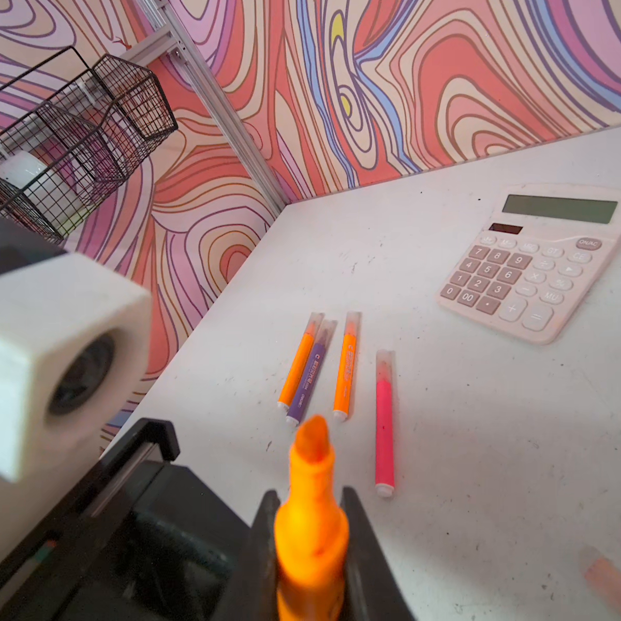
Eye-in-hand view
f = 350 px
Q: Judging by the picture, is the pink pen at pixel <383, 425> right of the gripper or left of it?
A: right
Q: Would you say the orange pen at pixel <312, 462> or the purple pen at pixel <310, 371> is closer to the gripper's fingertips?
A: orange pen
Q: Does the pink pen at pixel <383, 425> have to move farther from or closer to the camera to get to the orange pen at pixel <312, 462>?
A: closer
